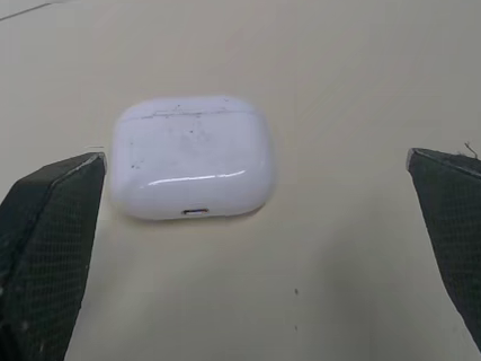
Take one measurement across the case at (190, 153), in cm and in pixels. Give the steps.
Real size ≈ 4.1 cm
Edges: (187, 97), (194, 217)
Size in the image = √((194 − 187)² + (217 − 97)²) = 120 px
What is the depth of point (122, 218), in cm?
14.7
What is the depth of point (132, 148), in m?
0.140
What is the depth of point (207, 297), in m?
0.127
